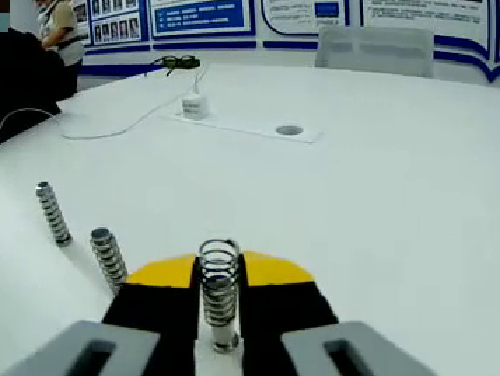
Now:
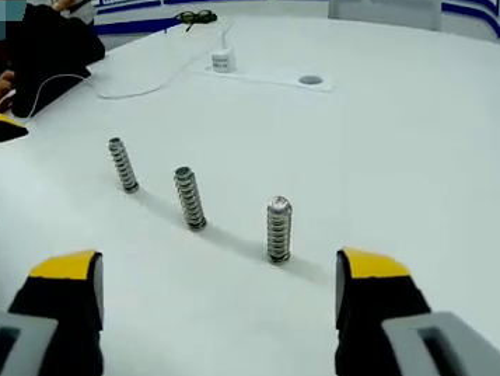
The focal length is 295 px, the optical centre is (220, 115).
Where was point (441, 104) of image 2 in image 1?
[437, 154]
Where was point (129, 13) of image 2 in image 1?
[118, 56]
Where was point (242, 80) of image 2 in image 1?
[214, 128]
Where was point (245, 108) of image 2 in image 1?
[210, 160]
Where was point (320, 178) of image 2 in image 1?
[287, 249]
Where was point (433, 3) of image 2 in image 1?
[424, 51]
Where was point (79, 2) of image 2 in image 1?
[68, 39]
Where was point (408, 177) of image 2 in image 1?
[400, 245]
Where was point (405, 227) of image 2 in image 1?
[395, 312]
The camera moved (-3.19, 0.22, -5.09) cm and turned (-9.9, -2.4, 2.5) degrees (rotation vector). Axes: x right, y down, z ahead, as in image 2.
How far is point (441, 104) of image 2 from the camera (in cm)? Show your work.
Match in image 1: (437, 154)
Lens distortion: too large to triangulate
Depth: about 35.3 cm
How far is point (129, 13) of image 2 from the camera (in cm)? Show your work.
Match in image 1: (118, 56)
Lens distortion: too large to triangulate
Depth: about 328.7 cm
